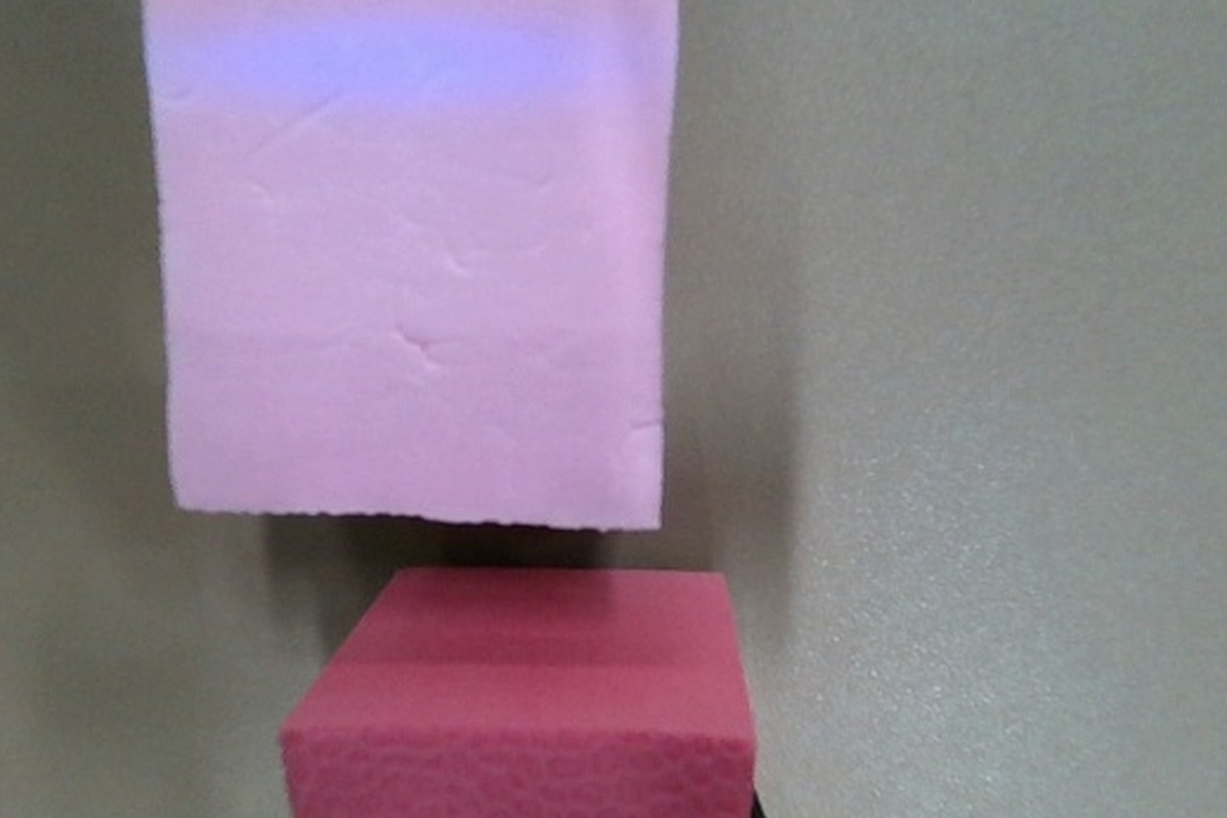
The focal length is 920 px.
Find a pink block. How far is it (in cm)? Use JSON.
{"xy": [521, 748], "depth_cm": 11.3}
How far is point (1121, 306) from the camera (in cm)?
15.8
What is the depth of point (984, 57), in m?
0.153
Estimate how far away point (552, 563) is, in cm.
17.4
